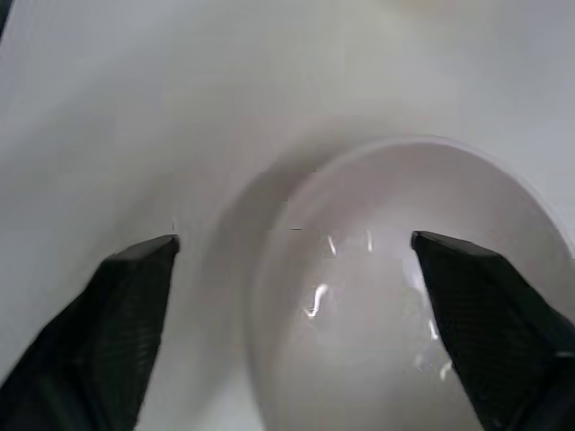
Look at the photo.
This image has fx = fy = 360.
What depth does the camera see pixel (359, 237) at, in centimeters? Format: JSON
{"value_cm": 15.5}
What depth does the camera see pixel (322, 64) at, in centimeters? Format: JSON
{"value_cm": 18.0}
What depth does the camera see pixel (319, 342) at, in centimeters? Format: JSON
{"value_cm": 14.7}
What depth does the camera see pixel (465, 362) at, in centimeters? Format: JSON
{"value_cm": 7.6}
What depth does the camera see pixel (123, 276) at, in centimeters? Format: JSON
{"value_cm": 6.8}
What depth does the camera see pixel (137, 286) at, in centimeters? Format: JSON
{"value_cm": 7.1}
